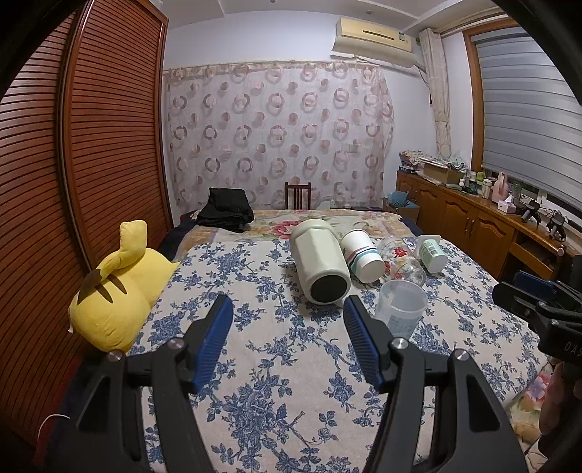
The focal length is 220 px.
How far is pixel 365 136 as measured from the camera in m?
1.949

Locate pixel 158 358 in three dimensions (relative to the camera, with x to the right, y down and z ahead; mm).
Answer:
(-47, 42, 63)

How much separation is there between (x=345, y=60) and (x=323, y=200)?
1.508 meters

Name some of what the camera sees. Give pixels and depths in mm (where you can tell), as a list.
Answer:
- clear plastic cup [400, 309]
- flowered glass [402, 260]
- wooden cabinet [473, 222]: 1149 mm
- wooden wardrobe [91, 146]
- yellow plush toy [116, 295]: 449 mm
- green label [431, 253]: 375 mm

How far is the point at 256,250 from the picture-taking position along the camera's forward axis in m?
0.478

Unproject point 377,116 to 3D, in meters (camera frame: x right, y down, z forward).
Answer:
(0.873, -1.254, 1.858)

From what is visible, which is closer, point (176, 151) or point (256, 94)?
point (256, 94)

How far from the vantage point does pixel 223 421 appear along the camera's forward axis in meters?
0.158

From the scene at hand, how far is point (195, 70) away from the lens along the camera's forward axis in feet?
5.091

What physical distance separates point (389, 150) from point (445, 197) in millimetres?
870

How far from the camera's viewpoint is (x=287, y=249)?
48.7 centimetres

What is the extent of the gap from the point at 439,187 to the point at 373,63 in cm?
143.7

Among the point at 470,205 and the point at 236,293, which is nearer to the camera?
the point at 236,293

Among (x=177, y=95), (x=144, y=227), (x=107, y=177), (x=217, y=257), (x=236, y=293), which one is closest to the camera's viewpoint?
(x=236, y=293)

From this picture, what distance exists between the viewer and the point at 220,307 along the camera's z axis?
104mm

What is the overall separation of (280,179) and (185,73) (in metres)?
1.512

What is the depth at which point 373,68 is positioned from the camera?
1.630 m

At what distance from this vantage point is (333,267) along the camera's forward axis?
0.295m
